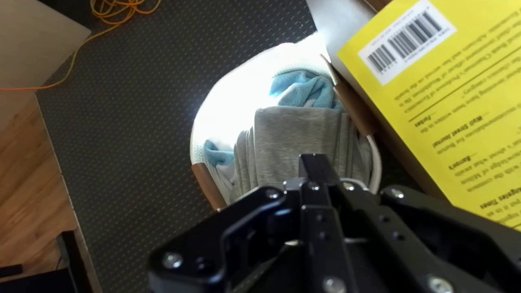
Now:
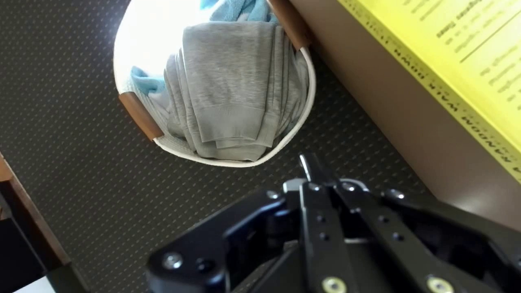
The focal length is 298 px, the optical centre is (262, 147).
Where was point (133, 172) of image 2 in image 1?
hidden
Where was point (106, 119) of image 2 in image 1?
[168, 182]
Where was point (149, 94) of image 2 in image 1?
[217, 166]
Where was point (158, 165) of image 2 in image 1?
hidden
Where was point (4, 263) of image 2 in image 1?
out of view
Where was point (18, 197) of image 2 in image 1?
[78, 248]
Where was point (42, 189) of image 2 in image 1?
[100, 242]
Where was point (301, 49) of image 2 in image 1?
[367, 136]
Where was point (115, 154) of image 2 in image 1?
[171, 215]
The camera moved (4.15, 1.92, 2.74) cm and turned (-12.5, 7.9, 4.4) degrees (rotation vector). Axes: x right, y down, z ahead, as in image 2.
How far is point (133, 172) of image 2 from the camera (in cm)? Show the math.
In image 1: hidden, so can't triangulate
Depth ≈ 101.2 cm
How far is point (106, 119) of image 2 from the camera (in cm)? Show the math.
In image 1: (168, 182)
Lens distortion: small
With the camera's turn undone = (168, 182) rotated by (12.5, -7.9, -4.4) degrees = (122, 126)
Parallax in x = 122 − 106 = 16 px
Pixels from centre = 122 − 262 = -140 px
Depth = (focal length × move right − pixels from centre × move ahead) ÷ parallax = (298 × 4.15 − (-140) × 2.74) ÷ 16 = (1236.7 − (-383.6)) ÷ 16 = 1620.3 ÷ 16 = 101.3 cm
